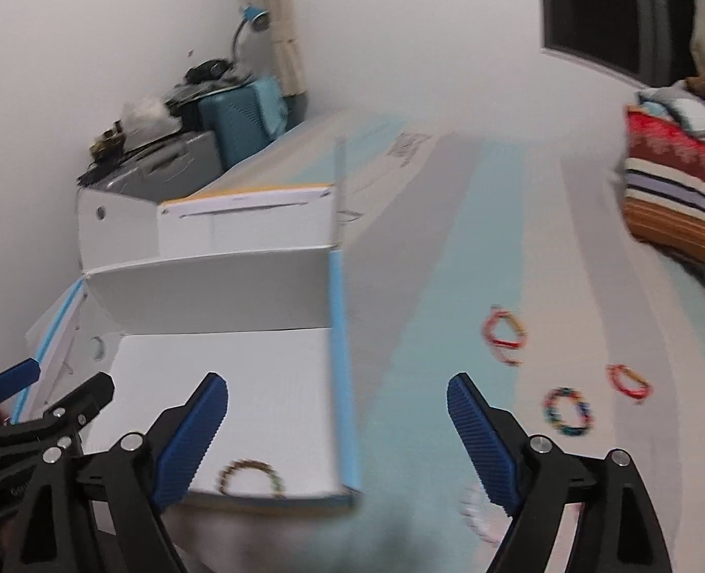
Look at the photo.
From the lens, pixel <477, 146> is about 95.1 cm away.
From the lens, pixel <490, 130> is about 100.7 cm away.
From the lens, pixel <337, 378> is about 21.4 cm away.
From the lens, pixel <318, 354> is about 35.9 cm away.
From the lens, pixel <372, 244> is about 54.9 cm away.
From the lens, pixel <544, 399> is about 29.5 cm away.
